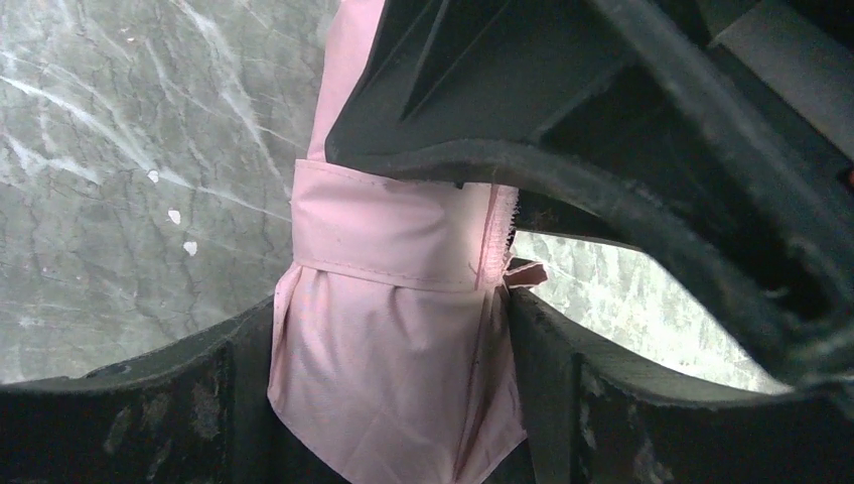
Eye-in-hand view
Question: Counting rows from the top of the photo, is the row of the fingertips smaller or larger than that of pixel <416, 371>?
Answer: smaller

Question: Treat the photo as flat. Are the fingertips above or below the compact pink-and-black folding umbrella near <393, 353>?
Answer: above

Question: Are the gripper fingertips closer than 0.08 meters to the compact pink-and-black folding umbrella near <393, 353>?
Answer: yes

